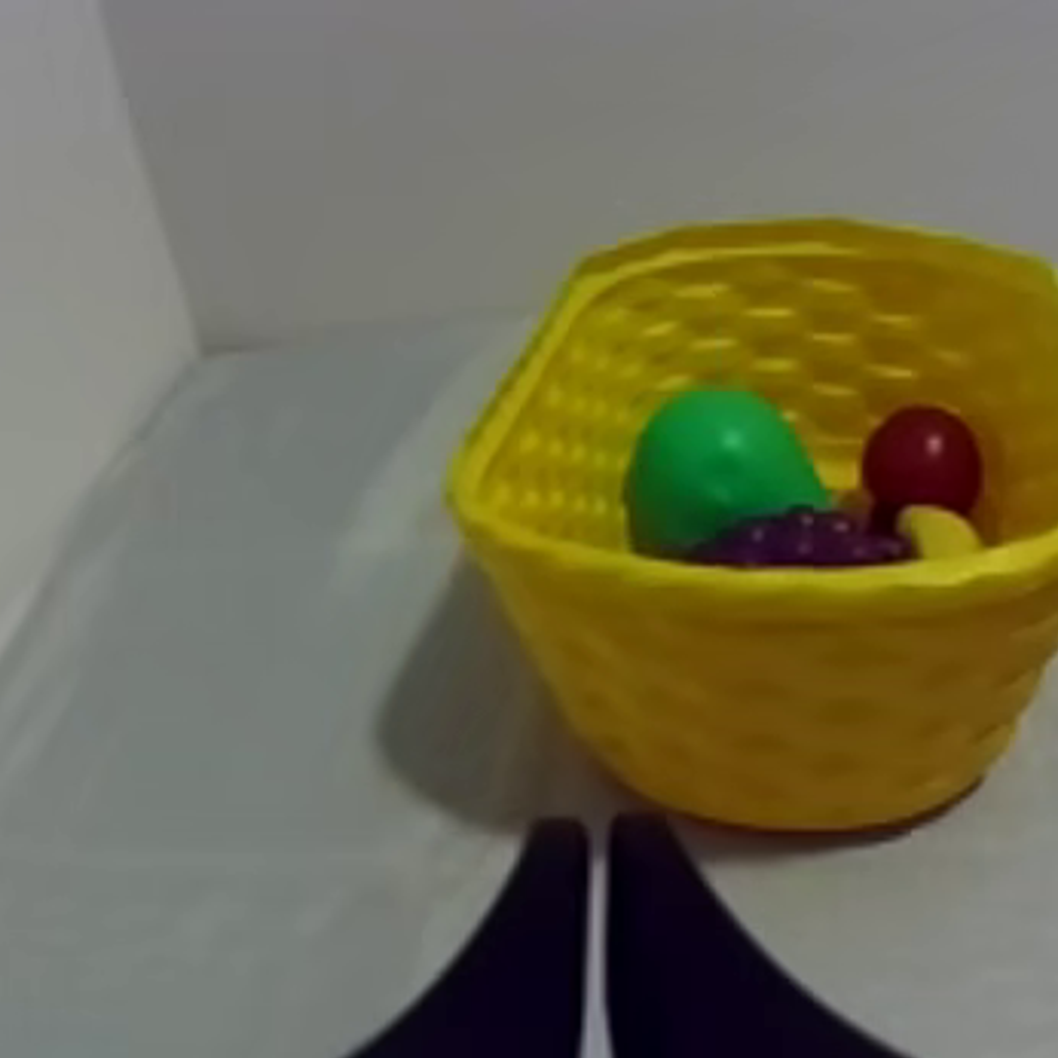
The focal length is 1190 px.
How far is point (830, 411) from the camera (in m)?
0.487
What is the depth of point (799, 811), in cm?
34.1
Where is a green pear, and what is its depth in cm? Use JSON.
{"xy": [723, 463], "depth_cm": 38.6}
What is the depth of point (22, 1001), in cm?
35.0
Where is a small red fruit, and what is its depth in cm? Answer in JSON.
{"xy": [921, 460], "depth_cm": 44.0}
